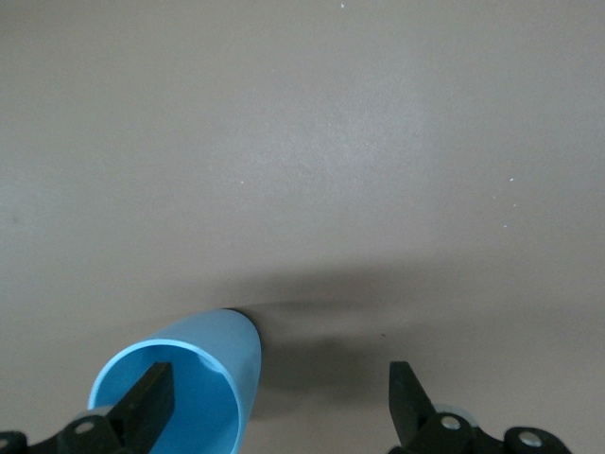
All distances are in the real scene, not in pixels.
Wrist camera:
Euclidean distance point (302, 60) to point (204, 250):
5.9 in
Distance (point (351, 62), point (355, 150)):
2.3 in
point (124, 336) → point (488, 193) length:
11.3 in
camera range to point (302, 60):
9.9 in
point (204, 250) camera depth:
10.5 in
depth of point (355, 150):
10.0 in
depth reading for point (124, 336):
10.9 in
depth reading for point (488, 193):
9.9 in
